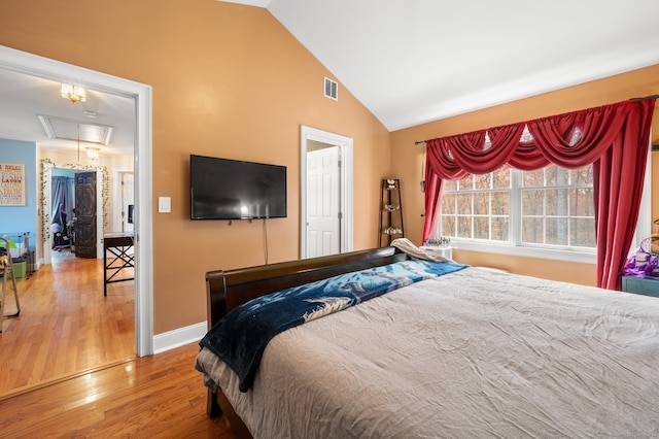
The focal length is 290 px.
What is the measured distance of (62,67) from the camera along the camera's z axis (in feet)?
6.51

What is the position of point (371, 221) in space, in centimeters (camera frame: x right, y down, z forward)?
(61, 2, 434)

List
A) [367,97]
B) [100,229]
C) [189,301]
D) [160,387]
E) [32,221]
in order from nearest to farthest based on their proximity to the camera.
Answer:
[160,387] < [189,301] < [367,97] < [32,221] < [100,229]

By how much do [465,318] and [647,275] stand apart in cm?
234

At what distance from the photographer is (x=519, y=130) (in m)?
3.22

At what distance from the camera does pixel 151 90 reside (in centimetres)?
236

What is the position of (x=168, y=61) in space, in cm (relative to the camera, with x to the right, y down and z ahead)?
(-134, -132, 246)

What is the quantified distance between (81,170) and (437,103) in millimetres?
7398

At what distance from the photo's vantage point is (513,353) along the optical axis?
98 cm

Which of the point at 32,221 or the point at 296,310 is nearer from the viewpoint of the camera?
the point at 296,310

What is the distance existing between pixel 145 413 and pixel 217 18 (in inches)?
124

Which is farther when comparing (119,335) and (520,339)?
(119,335)

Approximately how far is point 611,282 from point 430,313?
8.04ft

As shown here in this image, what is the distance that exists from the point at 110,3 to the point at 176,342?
269 cm

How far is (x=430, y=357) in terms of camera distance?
0.96 m

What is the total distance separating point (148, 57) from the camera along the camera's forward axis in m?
2.36

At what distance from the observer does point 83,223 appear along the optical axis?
21.2 feet

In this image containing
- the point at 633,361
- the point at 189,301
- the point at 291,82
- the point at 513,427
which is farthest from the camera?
the point at 291,82

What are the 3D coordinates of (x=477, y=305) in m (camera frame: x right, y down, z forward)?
(0.73, 0.43, 1.46)

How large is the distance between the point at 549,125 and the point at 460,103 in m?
1.01

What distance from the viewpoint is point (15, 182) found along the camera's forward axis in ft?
16.8

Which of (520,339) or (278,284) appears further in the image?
(278,284)

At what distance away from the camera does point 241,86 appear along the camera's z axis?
9.52 ft
